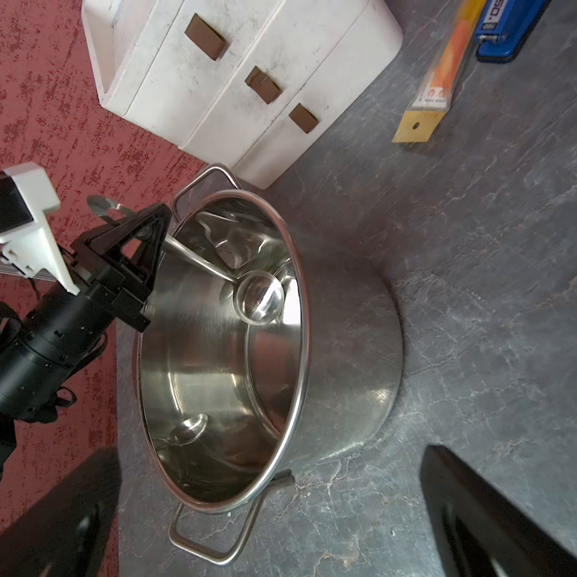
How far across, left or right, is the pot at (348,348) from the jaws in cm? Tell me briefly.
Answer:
Roughly 6.1 centimetres right.
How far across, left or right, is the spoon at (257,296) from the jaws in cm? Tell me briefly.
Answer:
Roughly 1.5 centimetres left.
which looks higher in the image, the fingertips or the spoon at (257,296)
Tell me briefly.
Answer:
The spoon at (257,296) is higher in the image.
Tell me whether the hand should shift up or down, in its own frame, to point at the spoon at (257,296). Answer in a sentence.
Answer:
It's down in the gripper's frame.
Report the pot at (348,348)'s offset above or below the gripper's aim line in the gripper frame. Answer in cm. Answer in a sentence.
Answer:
Move the gripper 6.1 centimetres down.
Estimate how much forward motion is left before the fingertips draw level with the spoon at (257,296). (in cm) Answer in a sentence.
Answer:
I'd say 33.0 centimetres.
